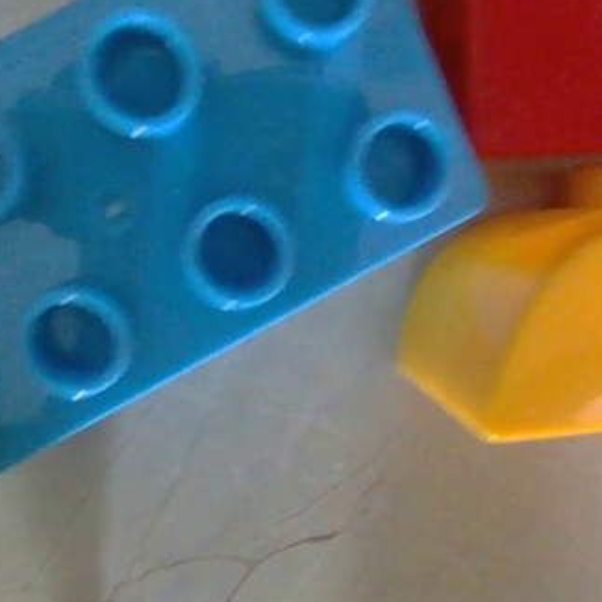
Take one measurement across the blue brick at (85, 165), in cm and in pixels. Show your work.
Physical size ≈ 3.0 cm
Edges: (17, 34), (189, 366)
Size in pixels = √((189 − 17)² + (366 − 34)²) = 374 px
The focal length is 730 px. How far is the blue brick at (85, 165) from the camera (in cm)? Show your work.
Depth = focal length × physical size ÷ size in pixels = 730 × 3.0 ÷ 374 = 5.9 cm
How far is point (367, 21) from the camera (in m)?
0.061
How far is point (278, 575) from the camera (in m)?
0.097
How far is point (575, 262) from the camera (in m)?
0.060
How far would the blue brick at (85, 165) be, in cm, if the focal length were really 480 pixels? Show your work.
Depth = focal length × physical size ÷ size in pixels = 480 × 3.0 ÷ 374 = 3.9 cm
